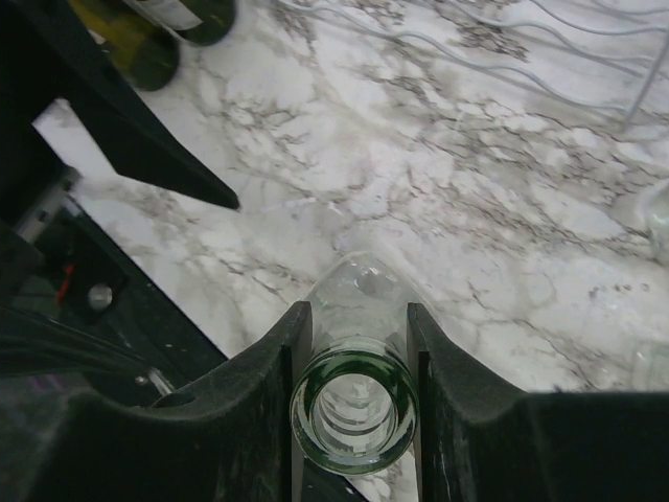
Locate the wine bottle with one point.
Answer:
(358, 298)

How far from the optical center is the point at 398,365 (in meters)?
0.108

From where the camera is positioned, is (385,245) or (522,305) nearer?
(522,305)

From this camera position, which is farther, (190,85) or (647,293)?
(190,85)

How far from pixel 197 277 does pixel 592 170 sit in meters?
0.375

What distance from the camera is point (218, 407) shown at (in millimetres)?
70

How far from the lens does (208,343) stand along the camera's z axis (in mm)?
455

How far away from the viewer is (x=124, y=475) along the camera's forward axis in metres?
0.047

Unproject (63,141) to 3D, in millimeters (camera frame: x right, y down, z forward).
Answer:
(-318, -129, 566)

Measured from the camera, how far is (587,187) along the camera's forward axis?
0.338 m

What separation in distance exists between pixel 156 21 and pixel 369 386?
0.479m

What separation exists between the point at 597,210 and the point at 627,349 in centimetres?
10.8

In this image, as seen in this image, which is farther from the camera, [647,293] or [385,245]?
[385,245]

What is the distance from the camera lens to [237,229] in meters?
0.458

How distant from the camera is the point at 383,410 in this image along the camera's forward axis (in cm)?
10.8

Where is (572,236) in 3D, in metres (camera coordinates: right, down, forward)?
(0.187, -0.011, 0.339)

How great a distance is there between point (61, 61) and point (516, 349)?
1.093 ft

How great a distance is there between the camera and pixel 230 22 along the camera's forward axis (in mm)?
487
